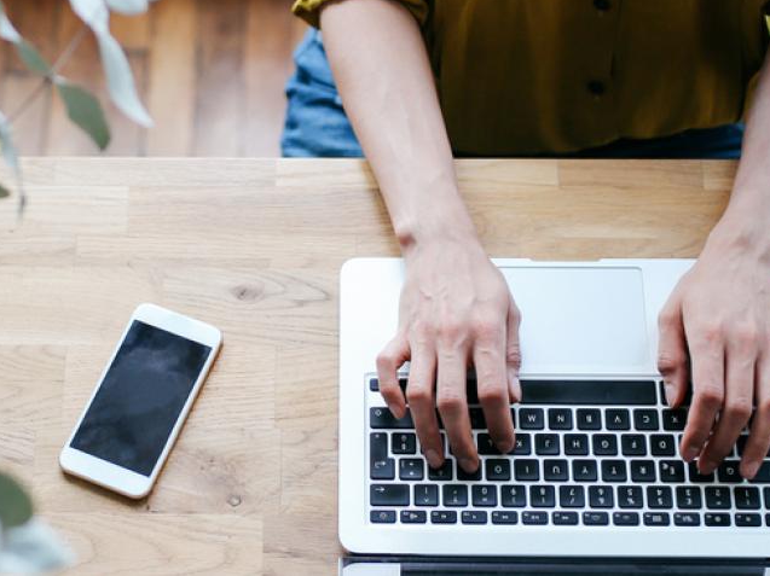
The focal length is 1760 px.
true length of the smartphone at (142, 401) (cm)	12
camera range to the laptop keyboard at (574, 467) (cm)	113
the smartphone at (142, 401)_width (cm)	6
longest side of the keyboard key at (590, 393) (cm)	9
